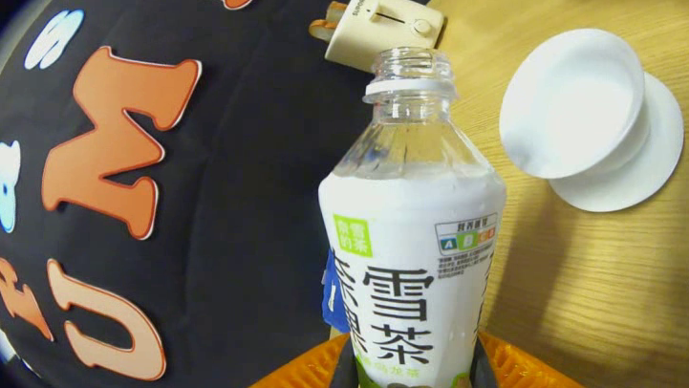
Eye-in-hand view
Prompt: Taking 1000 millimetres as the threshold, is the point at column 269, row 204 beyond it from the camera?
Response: no

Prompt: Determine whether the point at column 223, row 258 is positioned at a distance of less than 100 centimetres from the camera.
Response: yes

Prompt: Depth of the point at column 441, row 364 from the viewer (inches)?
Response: 3.4 inches

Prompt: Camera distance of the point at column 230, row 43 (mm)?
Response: 503 millimetres

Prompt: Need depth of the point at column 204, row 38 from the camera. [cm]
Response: 48.3 centimetres

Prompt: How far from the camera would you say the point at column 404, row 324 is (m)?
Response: 0.082 metres

